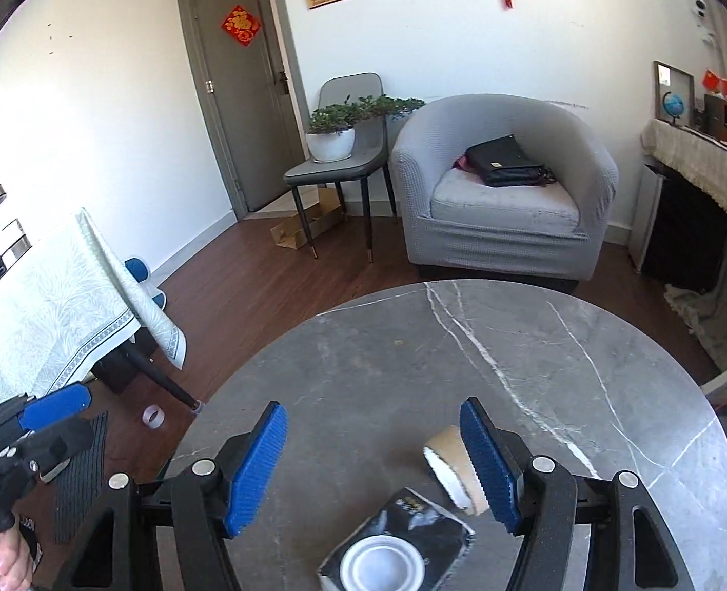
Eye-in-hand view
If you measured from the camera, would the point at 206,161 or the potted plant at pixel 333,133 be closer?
Closer: the potted plant at pixel 333,133
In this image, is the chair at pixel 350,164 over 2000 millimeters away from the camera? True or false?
false
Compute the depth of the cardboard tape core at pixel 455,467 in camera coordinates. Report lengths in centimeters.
14.1 centimeters or so.
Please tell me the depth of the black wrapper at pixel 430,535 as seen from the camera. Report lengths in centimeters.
The black wrapper at pixel 430,535 sits about 12.7 centimeters away.
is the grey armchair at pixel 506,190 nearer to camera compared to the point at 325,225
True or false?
true
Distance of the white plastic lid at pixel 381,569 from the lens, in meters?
About 0.111 meters.
